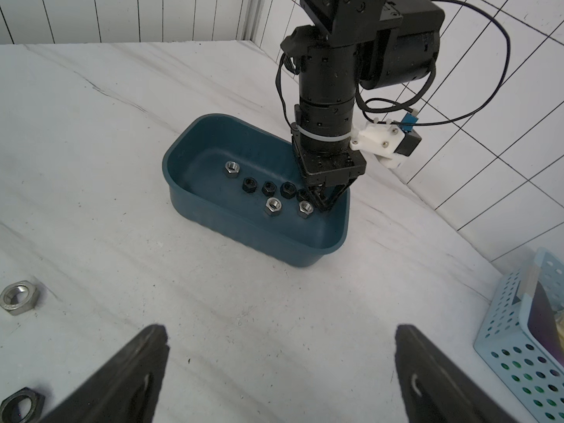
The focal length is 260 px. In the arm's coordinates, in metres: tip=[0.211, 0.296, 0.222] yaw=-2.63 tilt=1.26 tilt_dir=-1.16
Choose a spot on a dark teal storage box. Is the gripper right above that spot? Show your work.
Dark teal storage box: pixel (207, 185)
Spot straight below the gripper: (210, 414)
Error right in the picture ≈ -0.057 m
Error up in the picture ≈ 0.249 m
Picture right, in the arm's axes = (cos(yaw), sin(yaw)) = (cos(-2.63), sin(-2.63)) = (-0.872, -0.490)
Picture up, in the arm's axes = (-sin(yaw), cos(yaw)) = (0.490, -0.872)
Move = error right × picture right + error up × picture up = -0.057 × (-0.872, -0.490) + 0.249 × (0.490, -0.872) = (0.172, -0.189) m
Goal = tip + move = (0.211, 0.296) + (0.172, -0.189) = (0.383, 0.107) m
Length of the move = √(0.172² + (-0.189)²) = 0.256 m
Lined up (within 0.02 m)? 0.256 ≥ 0.02, so no
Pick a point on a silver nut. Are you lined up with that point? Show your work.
Silver nut: pixel (18, 299)
Spot straight below the gripper: (210, 414)
Error right in the picture ≈ -0.193 m
Error up in the picture ≈ 0.069 m
Picture right, in the arm's axes = (cos(yaw), sin(yaw)) = (cos(-2.63), sin(-2.63)) = (-0.872, -0.490)
Picture up, in the arm's axes = (-sin(yaw), cos(yaw)) = (0.490, -0.872)
Move = error right × picture right + error up × picture up = -0.193 × (-0.872, -0.490) + 0.069 × (0.490, -0.872) = (0.202, 0.034) m
Goal = tip + move = (0.211, 0.296) + (0.202, 0.034) = (0.413, 0.330) m
Length of the move = √(0.202² + 0.034²) = 0.205 m
Lined up (within 0.02 m)? 0.205 ≥ 0.02, so no
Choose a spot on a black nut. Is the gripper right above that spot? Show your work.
Black nut: pixel (248, 182)
Spot straight below the gripper: (210, 414)
Error right in the picture ≈ 0.003 m
Error up in the picture ≈ 0.269 m
Picture right, in the arm's axes = (cos(yaw), sin(yaw)) = (cos(-2.63), sin(-2.63)) = (-0.872, -0.490)
Picture up, in the arm's axes = (-sin(yaw), cos(yaw)) = (0.490, -0.872)
Move = error right × picture right + error up × picture up = 0.003 × (-0.872, -0.490) + 0.269 × (0.490, -0.872) = (0.129, -0.236) m
Goal = tip + move = (0.211, 0.296) + (0.129, -0.236) = (0.340, 0.060) m
Length of the move = √(0.129² + (-0.236)²) = 0.269 m
Lined up (within 0.02 m)? 0.269 ≥ 0.02, so no
